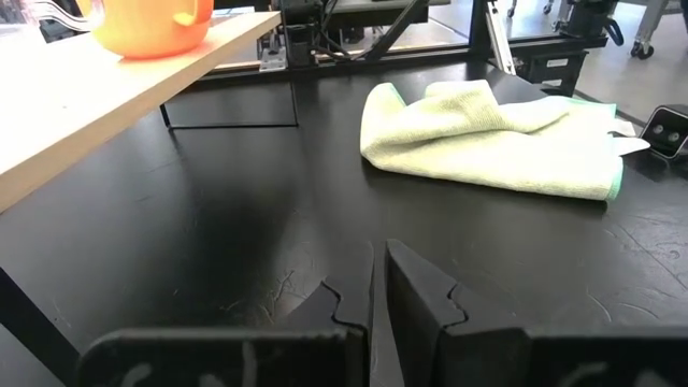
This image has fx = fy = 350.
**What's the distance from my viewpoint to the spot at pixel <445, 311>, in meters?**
0.063 meters

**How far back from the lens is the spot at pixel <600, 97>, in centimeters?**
229.7 centimeters

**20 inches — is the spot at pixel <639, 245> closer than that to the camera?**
yes

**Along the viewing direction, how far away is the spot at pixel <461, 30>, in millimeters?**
807 millimeters

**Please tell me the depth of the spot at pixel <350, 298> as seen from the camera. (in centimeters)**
6.8 centimeters

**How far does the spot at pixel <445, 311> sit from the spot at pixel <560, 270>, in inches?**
9.6 inches

